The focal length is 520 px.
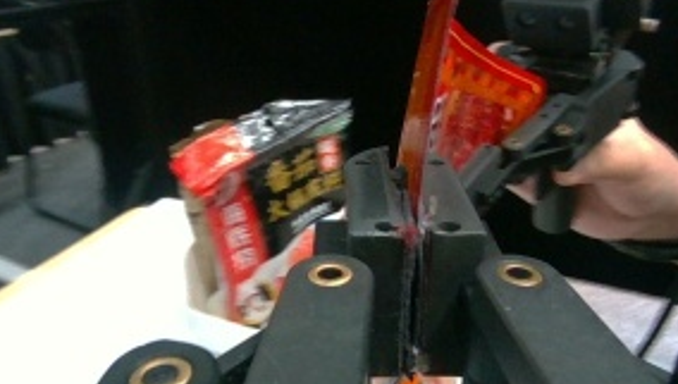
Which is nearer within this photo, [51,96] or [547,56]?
[547,56]

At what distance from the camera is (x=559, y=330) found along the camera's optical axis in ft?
0.204

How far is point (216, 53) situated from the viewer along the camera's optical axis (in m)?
1.394

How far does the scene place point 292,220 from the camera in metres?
0.428

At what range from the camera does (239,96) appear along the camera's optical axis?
1.413m

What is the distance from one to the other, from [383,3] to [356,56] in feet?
0.447

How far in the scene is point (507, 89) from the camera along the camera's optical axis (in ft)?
0.755

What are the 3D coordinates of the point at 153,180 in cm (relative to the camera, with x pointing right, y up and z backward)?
(-54.6, 3.6, -153.6)

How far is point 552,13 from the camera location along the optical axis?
0.800 ft

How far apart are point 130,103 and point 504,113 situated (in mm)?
1450

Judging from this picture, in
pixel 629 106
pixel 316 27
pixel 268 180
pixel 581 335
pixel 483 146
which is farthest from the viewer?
pixel 316 27

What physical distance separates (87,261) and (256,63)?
0.875 metres

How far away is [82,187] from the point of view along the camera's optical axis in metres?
2.138

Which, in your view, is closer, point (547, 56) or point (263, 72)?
point (547, 56)

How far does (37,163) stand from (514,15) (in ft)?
8.349

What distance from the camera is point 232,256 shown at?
1.340 feet

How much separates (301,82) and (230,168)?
98.5 cm

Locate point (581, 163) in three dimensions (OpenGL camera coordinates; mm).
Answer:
(118, 14, -250)

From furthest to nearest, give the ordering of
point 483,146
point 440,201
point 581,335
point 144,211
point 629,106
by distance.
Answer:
point 144,211
point 629,106
point 483,146
point 440,201
point 581,335

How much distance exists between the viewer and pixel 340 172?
17.59 inches

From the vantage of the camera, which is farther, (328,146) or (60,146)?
(60,146)

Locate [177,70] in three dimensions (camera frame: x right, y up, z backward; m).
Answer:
(-0.455, 0.345, -1.459)

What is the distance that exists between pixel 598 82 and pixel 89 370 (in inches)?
17.38
